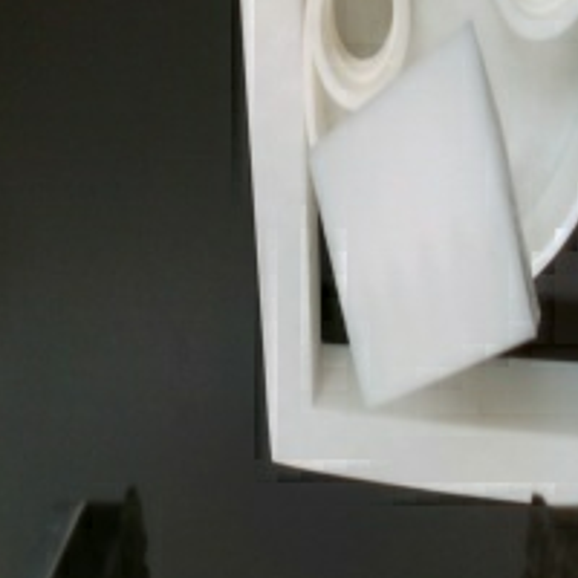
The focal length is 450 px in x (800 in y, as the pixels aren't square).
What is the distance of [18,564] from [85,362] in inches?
5.06

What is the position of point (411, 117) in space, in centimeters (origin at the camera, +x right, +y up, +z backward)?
(2.4, 1.9, -8.7)

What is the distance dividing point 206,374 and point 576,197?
171 millimetres

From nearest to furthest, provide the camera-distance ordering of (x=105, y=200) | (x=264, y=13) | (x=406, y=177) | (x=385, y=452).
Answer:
1. (x=406, y=177)
2. (x=264, y=13)
3. (x=385, y=452)
4. (x=105, y=200)

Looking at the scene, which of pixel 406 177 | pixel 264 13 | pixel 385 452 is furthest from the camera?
pixel 385 452

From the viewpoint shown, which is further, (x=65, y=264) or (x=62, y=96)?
(x=65, y=264)

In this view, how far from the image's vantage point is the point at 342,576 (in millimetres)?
261

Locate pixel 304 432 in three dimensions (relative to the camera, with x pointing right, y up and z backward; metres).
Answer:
(0.007, -0.035, -0.200)

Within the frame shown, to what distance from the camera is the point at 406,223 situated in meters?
0.09

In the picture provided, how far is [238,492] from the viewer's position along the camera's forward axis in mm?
259

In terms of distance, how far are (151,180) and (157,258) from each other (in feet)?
0.07

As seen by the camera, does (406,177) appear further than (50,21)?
No

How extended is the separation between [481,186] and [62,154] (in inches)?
7.85

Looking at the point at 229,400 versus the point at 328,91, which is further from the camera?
the point at 229,400

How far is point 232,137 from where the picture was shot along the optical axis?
20.2 centimetres

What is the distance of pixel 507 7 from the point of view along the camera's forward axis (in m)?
0.14

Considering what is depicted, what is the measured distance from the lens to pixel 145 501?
276 mm

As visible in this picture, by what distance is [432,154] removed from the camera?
8.7cm

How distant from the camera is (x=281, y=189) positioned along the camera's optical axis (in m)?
0.17

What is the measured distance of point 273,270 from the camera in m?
0.18

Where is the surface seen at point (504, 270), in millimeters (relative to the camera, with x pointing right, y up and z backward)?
(40, 2, -85)

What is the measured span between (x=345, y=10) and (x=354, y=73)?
1.7 centimetres

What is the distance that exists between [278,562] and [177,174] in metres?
0.14
